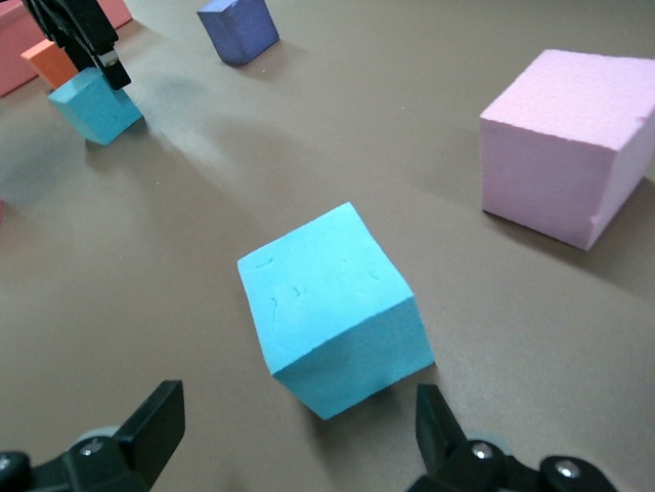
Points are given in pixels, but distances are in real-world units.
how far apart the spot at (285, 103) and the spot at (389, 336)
311 millimetres
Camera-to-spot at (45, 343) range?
290 millimetres
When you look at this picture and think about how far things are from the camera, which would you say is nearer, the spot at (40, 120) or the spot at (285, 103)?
The spot at (285, 103)
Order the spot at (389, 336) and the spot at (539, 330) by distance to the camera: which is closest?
The spot at (389, 336)
